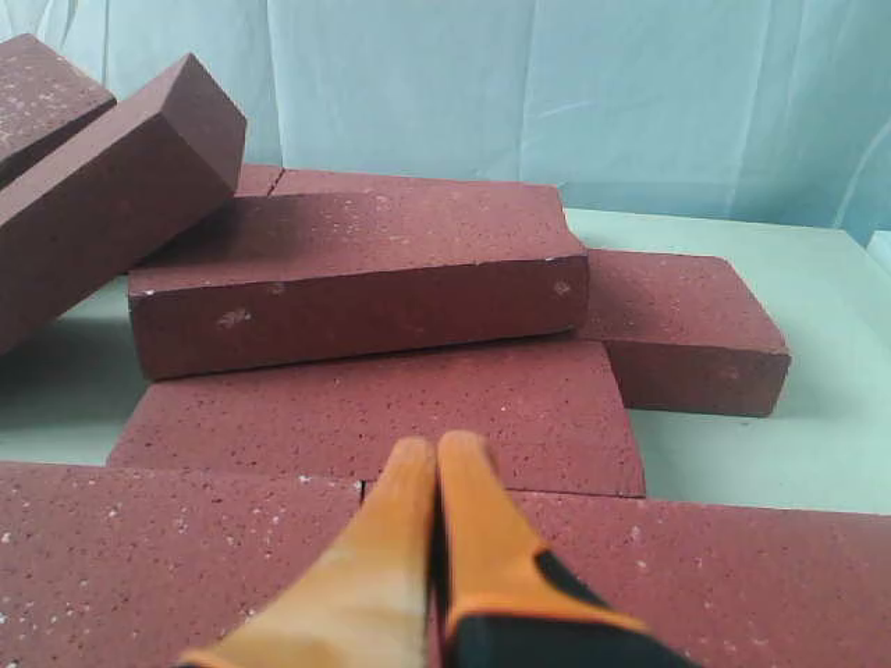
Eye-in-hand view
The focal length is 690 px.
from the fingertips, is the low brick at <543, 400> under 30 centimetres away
yes
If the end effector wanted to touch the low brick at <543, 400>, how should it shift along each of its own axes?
right 5.4 centimetres, down 9.5 centimetres, forward 20.7 centimetres
